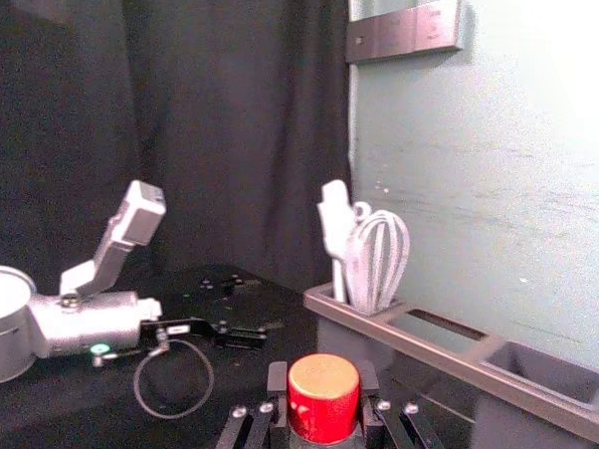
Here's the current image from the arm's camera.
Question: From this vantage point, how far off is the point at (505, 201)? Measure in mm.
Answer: 757 mm.

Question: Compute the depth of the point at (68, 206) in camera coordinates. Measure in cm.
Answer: 71.5 cm.

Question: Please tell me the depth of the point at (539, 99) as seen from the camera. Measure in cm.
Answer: 69.3 cm.

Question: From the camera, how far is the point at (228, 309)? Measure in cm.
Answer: 43.5 cm.

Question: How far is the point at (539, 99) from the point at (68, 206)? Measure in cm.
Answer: 86.0 cm.

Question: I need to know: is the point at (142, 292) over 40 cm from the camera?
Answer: Yes.

